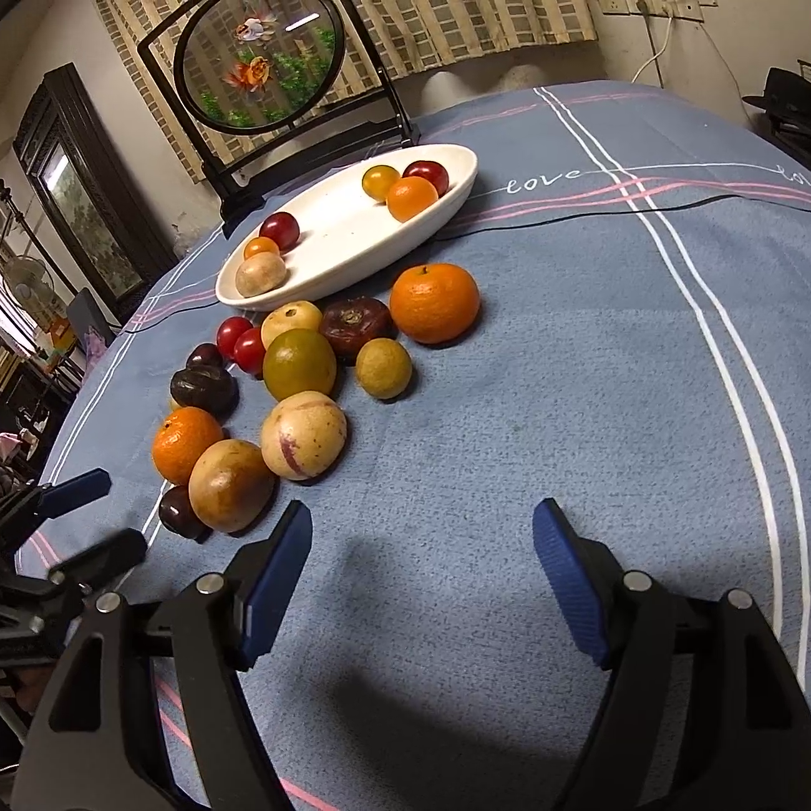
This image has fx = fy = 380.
- In terms of the image's left and right, which way does the orange near [435, 302] go to reach the tan round fruit near [303, 435]?
- Left.
- Quick check: is the orange near [435, 302] too wide for fingers that open to 10 cm? (Y/N)
- N.
- Is the orange near [435, 302] down or up from the tan round fruit near [303, 435], going by the image?
- Up.
